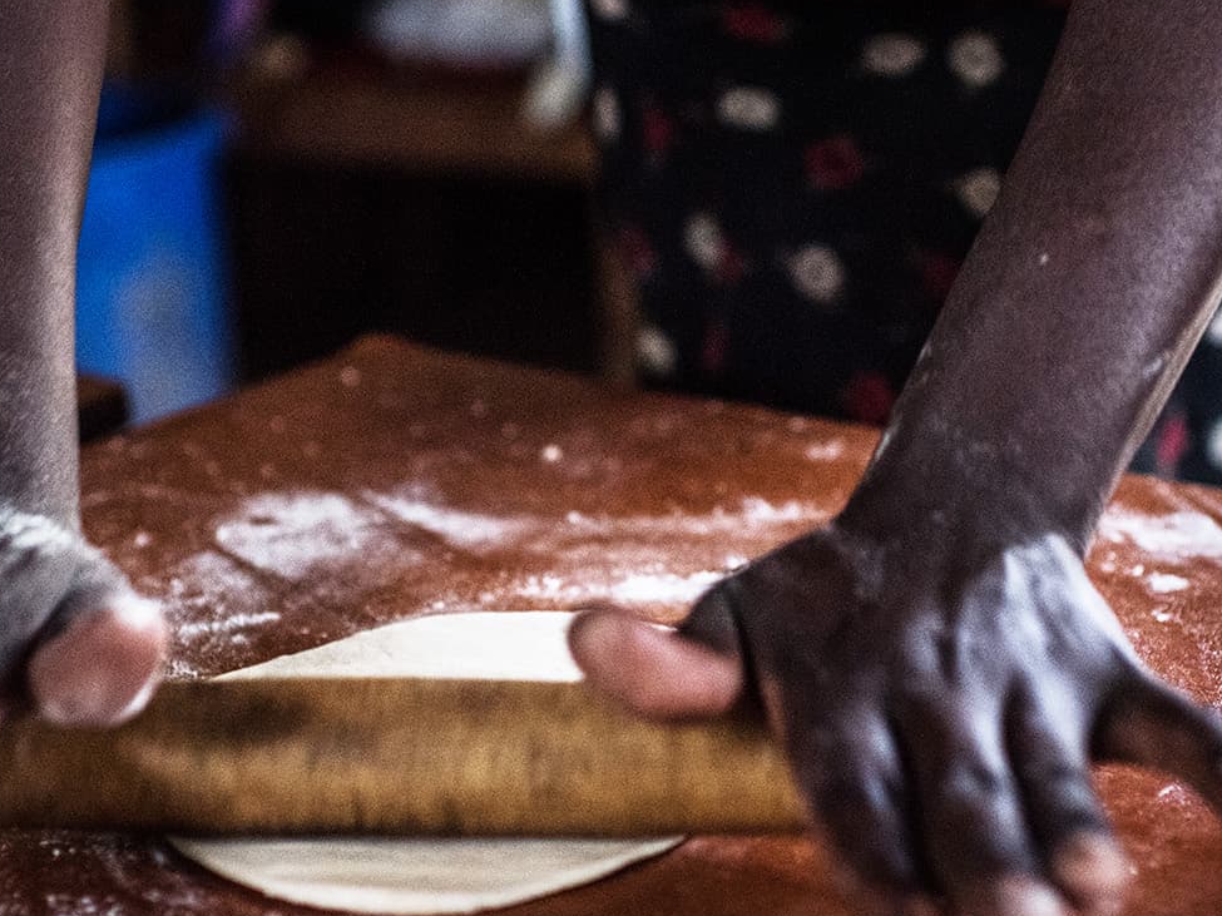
Which one is closer to the lens, the blue plastic bucket at (154,255) or the rolling pin at (382,762), in this image?
A: the rolling pin
B: the blue plastic bucket
A
What is the distance between the camera and the flat round dough at (434,858)?
A: 0.755 m
B: 0.357 m
C: 1.598 m
A
